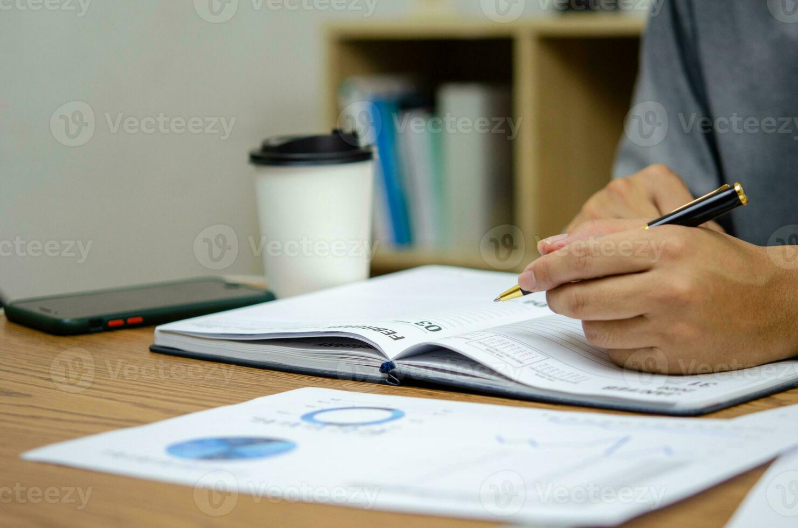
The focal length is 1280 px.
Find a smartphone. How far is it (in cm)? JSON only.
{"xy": [131, 305], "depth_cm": 70.6}
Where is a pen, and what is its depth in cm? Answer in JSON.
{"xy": [680, 217], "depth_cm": 57.8}
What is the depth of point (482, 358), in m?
0.556
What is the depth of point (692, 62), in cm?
87.7
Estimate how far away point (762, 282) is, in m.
0.572
